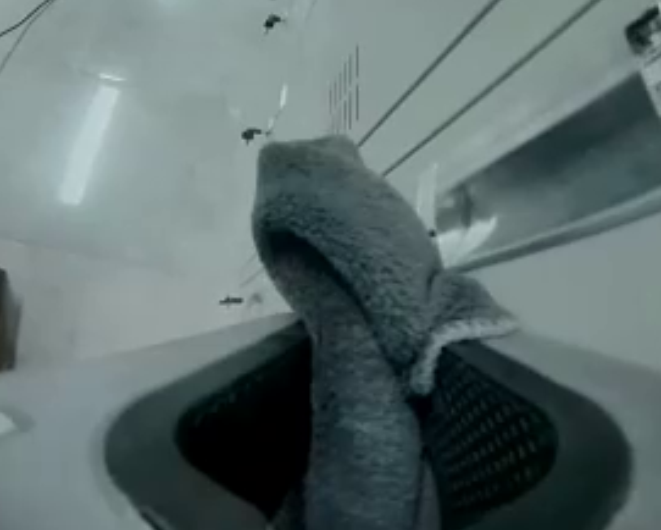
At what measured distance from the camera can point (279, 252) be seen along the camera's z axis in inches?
4.18

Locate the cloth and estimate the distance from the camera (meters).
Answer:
(345, 308), 0.102 meters

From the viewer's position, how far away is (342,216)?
9.8cm

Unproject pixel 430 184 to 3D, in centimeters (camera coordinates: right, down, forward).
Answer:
(3.9, -3.0, 13.9)

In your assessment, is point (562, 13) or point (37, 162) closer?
point (562, 13)

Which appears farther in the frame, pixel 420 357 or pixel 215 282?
pixel 215 282

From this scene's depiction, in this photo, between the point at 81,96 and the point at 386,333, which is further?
the point at 81,96

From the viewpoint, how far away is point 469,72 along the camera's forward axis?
112 millimetres

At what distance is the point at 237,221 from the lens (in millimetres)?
714

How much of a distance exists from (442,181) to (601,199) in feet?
0.22

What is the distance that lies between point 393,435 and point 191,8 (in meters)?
1.09

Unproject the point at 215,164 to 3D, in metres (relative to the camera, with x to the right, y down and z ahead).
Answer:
(-0.259, -0.210, 0.786)

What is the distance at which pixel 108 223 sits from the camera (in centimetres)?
70.1

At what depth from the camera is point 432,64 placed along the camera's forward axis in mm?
135

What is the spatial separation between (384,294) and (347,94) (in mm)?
192

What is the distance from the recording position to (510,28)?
0.296 feet

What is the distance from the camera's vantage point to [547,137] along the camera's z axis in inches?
3.27

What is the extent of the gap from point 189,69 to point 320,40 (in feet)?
2.02
